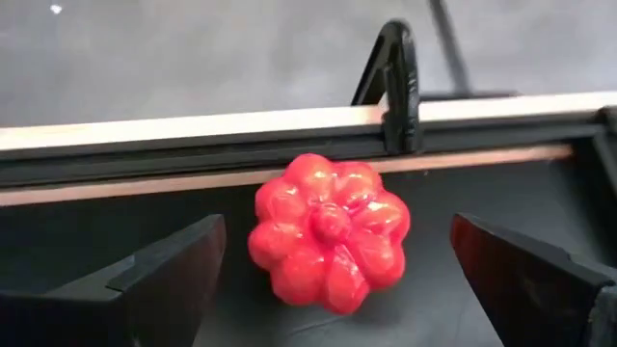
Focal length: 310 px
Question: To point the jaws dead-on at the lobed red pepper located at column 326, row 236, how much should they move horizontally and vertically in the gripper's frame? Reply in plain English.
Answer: That's 0.01 metres left and 0.02 metres down.

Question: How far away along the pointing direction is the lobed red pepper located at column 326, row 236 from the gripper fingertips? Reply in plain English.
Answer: 0.03 metres ahead.

